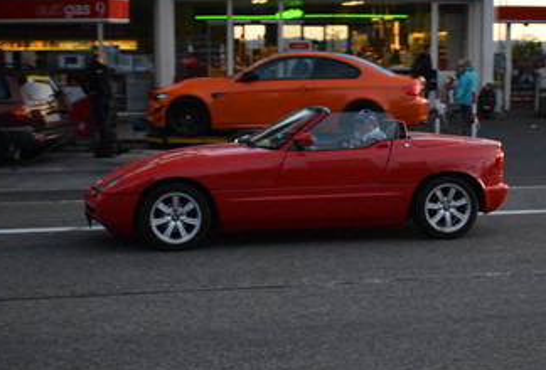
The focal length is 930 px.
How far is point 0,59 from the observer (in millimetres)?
21765

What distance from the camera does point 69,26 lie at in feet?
78.6

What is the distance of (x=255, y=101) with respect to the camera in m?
16.9

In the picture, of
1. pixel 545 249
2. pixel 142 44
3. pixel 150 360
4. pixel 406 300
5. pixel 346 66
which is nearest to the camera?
pixel 150 360

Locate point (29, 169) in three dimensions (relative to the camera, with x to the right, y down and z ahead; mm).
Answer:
(-4008, -264, 15668)

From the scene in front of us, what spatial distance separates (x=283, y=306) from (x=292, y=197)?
2.25m

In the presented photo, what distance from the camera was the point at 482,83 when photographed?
25.8 m

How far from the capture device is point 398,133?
905cm

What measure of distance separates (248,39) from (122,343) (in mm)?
20508

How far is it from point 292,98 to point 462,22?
37.5ft

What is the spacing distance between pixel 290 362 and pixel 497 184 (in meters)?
4.47

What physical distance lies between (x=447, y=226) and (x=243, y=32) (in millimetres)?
17435

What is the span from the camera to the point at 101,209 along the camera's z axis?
8.50 m

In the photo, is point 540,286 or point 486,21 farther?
point 486,21

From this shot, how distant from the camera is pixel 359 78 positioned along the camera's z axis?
16.6m

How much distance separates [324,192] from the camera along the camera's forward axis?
866 centimetres

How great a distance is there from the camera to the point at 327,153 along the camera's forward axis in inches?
343

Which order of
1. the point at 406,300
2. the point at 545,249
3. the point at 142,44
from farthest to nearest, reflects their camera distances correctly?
the point at 142,44 > the point at 545,249 > the point at 406,300

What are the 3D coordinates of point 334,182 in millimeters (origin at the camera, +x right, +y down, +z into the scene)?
(575, -23, 8677)

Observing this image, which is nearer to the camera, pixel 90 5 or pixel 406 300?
pixel 406 300

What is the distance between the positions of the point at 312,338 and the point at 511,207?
6.08 m

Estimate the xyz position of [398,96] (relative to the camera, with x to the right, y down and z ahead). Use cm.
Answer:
(223, -157, 1642)

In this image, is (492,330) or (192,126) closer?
(492,330)
